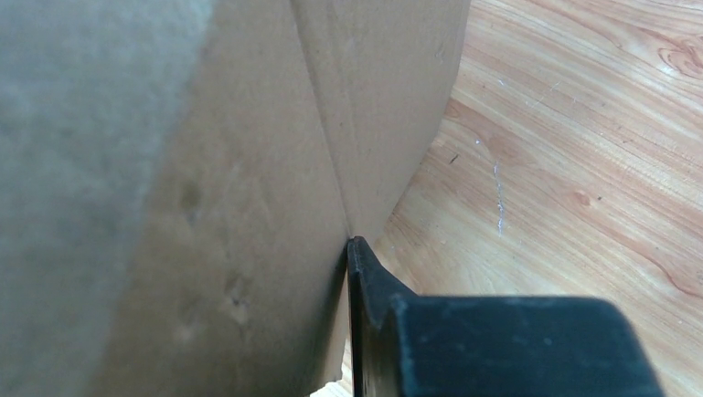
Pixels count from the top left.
How far from the camera would you say the spot at pixel x=444, y=227 is in mm? A rough figure will do. Use a full sentence.

Seen from the camera, the spot at pixel x=444, y=227 lies at a depth of 225 mm.

Can you estimate how far the spot at pixel x=687, y=296 is from the spot at pixel x=129, y=124 in mm? A rough figure will do. Use a full sentence.

The spot at pixel x=129, y=124 and the spot at pixel x=687, y=296 are 247 mm apart.

I need to know: is the spot at pixel x=516, y=228 over 400 mm from the camera? (Y/N)

N

